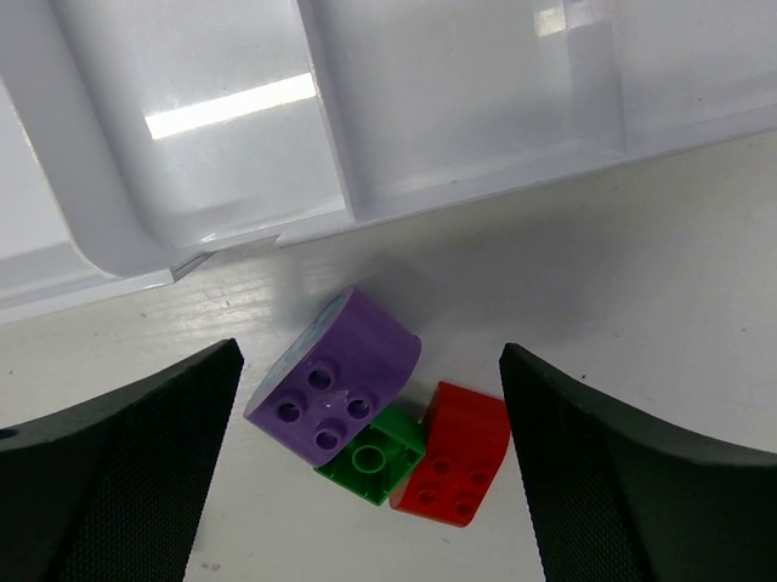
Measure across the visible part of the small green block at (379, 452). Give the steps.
Real size ~ 3.6 cm
Edges: (347, 488), (411, 418)
Size in the image = sqrt((411 - 347)**2 + (488 - 418)**2) = 95 px
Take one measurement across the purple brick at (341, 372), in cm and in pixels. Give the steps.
Real size ~ 5.5 cm
Edges: (280, 441), (391, 318)
Size in the image = sqrt((391 - 280)**2 + (441 - 318)**2) = 166 px
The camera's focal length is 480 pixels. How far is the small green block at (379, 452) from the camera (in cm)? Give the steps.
Distance from the camera = focal length * real size / size in the image = 480 * 3.6 / 95 = 18.2 cm
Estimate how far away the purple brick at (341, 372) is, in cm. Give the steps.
Distance from the camera = focal length * real size / size in the image = 480 * 5.5 / 166 = 15.9 cm
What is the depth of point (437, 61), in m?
0.15
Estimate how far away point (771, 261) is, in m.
0.18
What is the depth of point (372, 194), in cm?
16.4
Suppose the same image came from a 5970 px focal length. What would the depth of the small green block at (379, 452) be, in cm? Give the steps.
Distance from the camera = focal length * real size / size in the image = 5970 * 3.6 / 95 = 226.2 cm
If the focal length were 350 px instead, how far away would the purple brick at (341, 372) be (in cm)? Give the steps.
Distance from the camera = focal length * real size / size in the image = 350 * 5.5 / 166 = 11.6 cm
